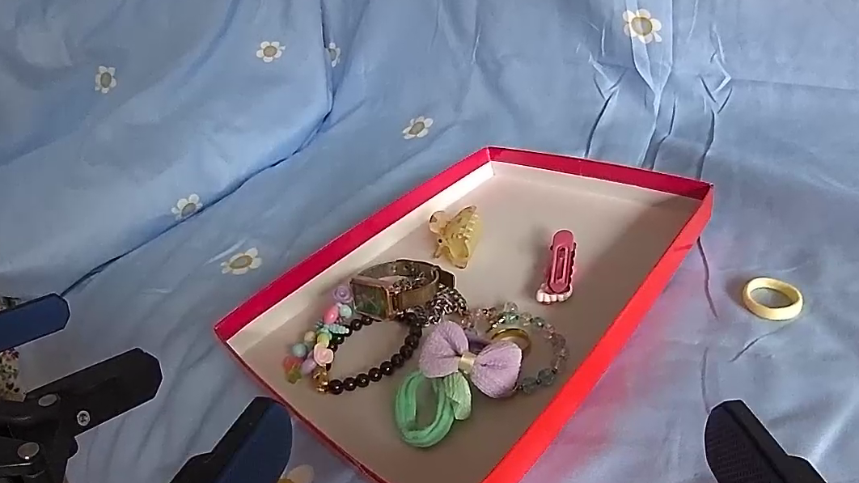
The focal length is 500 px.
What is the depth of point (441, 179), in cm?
41.3
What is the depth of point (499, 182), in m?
0.439
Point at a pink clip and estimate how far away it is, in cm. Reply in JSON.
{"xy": [560, 264], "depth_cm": 30.8}
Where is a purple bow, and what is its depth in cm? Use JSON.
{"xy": [473, 362], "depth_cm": 22.6}
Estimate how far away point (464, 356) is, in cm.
22.8
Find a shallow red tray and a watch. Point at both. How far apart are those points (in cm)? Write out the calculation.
Shallow red tray: pixel (655, 285), depth ≈ 26.6 cm
Watch: pixel (396, 292), depth ≈ 28.6 cm
Offset in the image plane ≈ 14.6 cm
Depth offset = 28.6 - 26.6 = 2.0 cm
Total distance = √(offset in the image plane² + depth offset²) = √(14.6² + 2.0²) = 14.7 cm
